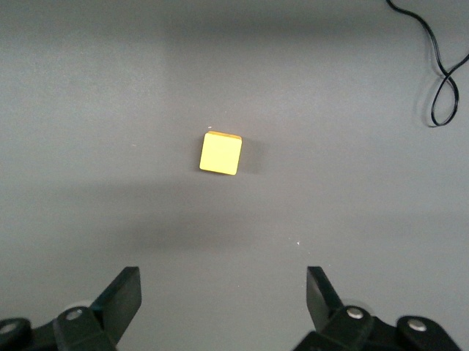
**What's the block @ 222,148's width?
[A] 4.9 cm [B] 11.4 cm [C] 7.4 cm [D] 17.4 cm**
A

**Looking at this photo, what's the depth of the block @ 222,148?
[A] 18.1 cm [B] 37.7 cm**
B

